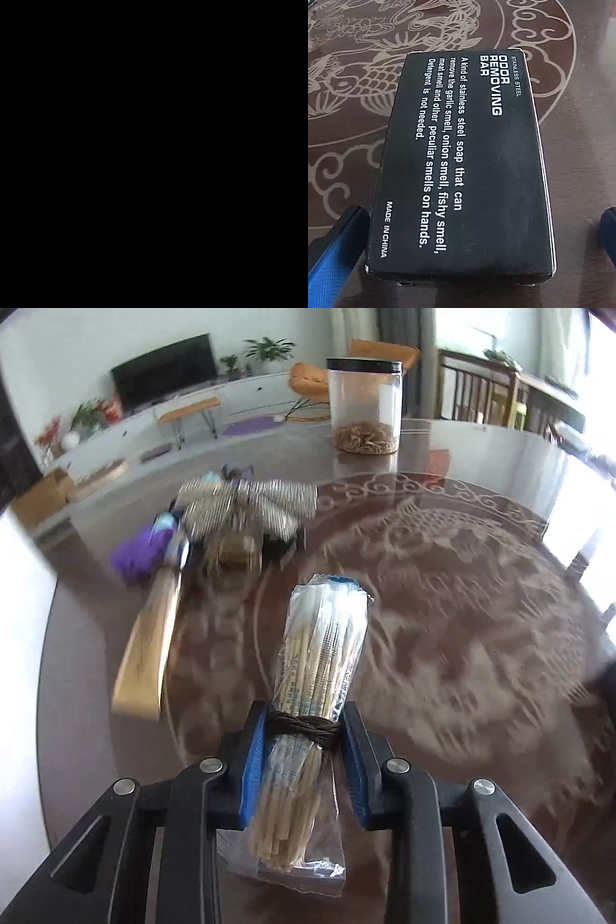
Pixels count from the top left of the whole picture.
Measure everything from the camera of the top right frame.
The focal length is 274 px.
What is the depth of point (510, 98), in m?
0.117
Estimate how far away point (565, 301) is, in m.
0.094
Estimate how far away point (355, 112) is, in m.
0.154
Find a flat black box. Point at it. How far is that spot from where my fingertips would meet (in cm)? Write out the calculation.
Where the fingertips would meet: pixel (484, 204), depth ≈ 12.9 cm
Flat black box: pixel (465, 171), depth ≈ 9.7 cm
Forward = object depth - fingertip depth = 9.7 - 12.9 = -3.2 cm
Right of the fingertips ≈ -0.7 cm
Down from the fingertips ≈ -2.1 cm
Distance = √(forward² + right² + down²) = √((-3.2)² + (-0.7)² + (-2.1)²) = 3.9 cm
